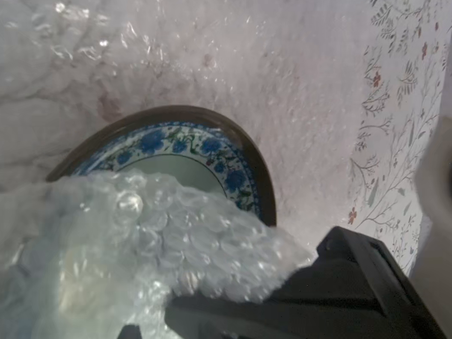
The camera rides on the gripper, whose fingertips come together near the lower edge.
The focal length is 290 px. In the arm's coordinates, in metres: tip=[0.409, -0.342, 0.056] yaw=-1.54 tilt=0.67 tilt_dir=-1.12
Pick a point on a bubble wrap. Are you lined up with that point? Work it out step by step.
Bubble wrap: pixel (137, 239)
Going straight down, the gripper lands at: (139, 291)
Offset right in the picture ≈ 0.001 m
Offset up in the picture ≈ 0.021 m
Picture right, in the arm's axes = (cos(yaw), sin(yaw)) = (cos(-1.54), sin(-1.54)) = (0.031, -1.000)
Picture up, in the arm's axes = (-sin(yaw), cos(yaw)) = (1.000, 0.031)
Move = offset right × picture right + offset up × picture up = 0.001 × (0.031, -1.000) + 0.021 × (1.000, 0.031) = (0.021, 0.000) m
Goal = tip + move = (0.409, -0.342) + (0.021, 0.000) = (0.430, -0.342) m
Distance to move = √(0.021² + 0.000²) = 0.021 m
Lined up (within 0.02 m)? 0.021 ≥ 0.02, so no
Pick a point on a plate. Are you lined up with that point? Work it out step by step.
Plate: pixel (183, 141)
Going straight down, the gripper lands at: (139, 291)
Offset right in the picture ≈ 0.029 m
Offset up in the picture ≈ 0.056 m
Picture right, in the arm's axes = (cos(yaw), sin(yaw)) = (cos(-1.54), sin(-1.54)) = (0.031, -1.000)
Picture up, in the arm's axes = (-sin(yaw), cos(yaw)) = (1.000, 0.031)
Move = offset right × picture right + offset up × picture up = 0.029 × (0.031, -1.000) + 0.056 × (1.000, 0.031) = (0.057, -0.027) m
Goal = tip + move = (0.409, -0.342) + (0.057, -0.027) = (0.466, -0.369) m
Distance to move = √(0.057² + (-0.027)²) = 0.063 m
Lined up (within 0.02 m)? 0.063 ≥ 0.02, so no
